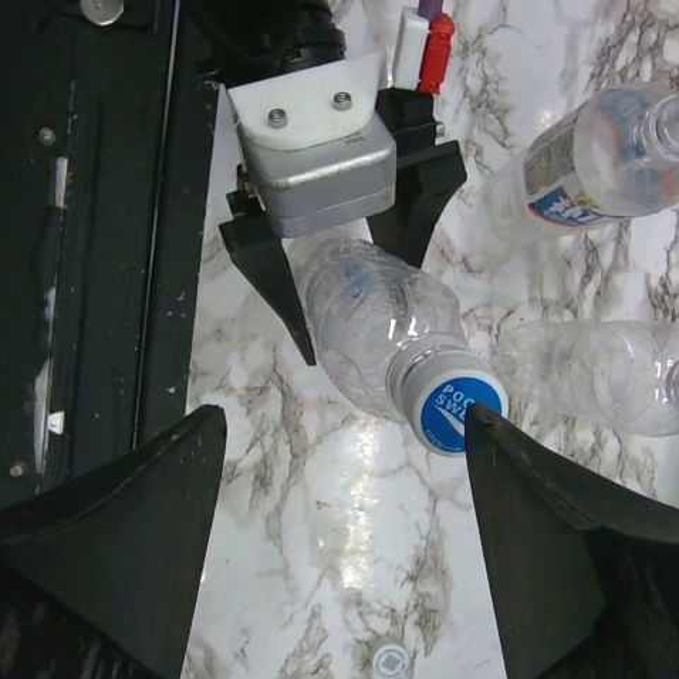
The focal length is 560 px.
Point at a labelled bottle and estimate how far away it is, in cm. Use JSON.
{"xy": [622, 156], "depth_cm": 27.9}
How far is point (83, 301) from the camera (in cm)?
40.5
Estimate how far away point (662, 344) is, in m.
0.281
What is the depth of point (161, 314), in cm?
41.6
